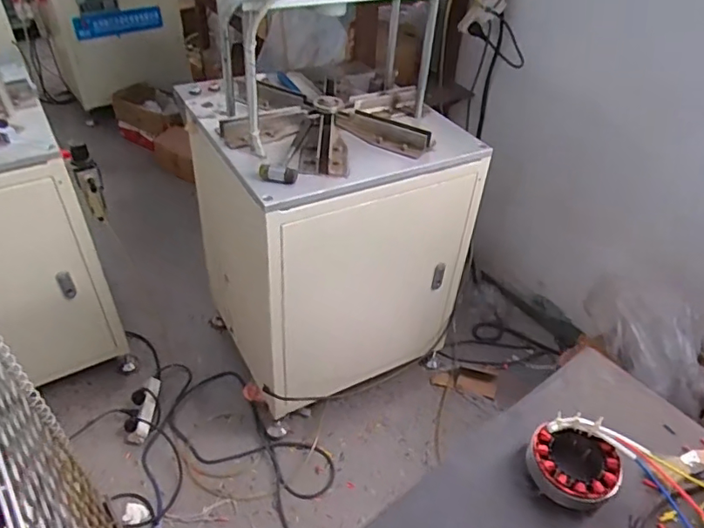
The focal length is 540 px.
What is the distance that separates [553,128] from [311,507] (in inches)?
47.88

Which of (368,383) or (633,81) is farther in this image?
(368,383)

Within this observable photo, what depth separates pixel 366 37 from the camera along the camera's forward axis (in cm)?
153.7

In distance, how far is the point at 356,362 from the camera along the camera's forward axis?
1.411m

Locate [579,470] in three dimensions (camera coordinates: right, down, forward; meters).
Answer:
(0.239, 0.218, 0.569)

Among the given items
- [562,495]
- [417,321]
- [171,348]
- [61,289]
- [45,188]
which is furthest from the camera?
[171,348]

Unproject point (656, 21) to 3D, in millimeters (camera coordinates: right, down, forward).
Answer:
(678, -540, 1204)

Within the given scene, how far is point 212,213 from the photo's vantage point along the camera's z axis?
4.649ft

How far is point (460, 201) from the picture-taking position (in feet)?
4.063

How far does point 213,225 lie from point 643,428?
1117 mm

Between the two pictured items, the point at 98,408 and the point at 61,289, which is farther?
the point at 98,408

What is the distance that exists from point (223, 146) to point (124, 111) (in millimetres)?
1520

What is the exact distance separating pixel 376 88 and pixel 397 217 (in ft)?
1.257

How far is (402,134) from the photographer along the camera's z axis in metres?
1.157

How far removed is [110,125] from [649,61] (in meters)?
2.248

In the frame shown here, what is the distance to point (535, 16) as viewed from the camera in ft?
4.646

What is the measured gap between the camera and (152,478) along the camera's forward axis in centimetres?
134.4

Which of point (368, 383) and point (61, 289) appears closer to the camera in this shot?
point (61, 289)

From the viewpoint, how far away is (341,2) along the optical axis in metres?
1.057

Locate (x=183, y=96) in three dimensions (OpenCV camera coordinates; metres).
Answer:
(-0.402, -0.400, 1.289)

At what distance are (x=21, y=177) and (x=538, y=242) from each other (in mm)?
1435

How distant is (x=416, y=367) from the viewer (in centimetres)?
159.6

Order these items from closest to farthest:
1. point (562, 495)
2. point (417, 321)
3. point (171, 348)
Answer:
point (562, 495) → point (417, 321) → point (171, 348)
